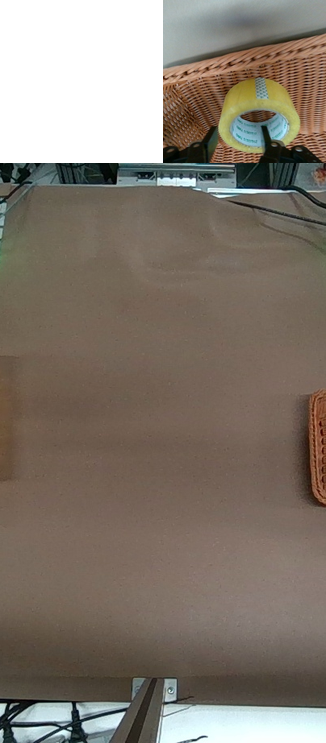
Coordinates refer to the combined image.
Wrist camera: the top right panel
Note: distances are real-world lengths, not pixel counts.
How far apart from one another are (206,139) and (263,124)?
14.0 centimetres

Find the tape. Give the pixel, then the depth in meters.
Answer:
(256, 98), 0.166 meters

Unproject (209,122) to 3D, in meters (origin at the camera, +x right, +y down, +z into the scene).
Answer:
(-0.065, 0.078, 0.247)

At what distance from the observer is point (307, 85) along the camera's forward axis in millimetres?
205

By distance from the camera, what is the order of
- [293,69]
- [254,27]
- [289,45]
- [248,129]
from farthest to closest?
1. [248,129]
2. [293,69]
3. [254,27]
4. [289,45]

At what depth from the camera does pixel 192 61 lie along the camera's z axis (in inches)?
7.86

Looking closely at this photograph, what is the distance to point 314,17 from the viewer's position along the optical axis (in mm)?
164

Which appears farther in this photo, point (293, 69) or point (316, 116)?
point (316, 116)

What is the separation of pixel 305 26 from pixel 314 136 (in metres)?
0.21

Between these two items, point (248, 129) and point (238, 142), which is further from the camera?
point (248, 129)

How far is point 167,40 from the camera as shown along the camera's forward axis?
18.1 cm

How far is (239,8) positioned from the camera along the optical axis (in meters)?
0.16

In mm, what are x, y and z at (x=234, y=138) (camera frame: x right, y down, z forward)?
(-15, 86, 200)

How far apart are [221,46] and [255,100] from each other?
87 millimetres

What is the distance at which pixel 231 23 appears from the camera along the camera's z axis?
0.555 feet

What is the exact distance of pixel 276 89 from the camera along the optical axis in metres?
0.18

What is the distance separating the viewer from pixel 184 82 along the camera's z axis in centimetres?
20.2

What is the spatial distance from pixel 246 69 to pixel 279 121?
0.11 m
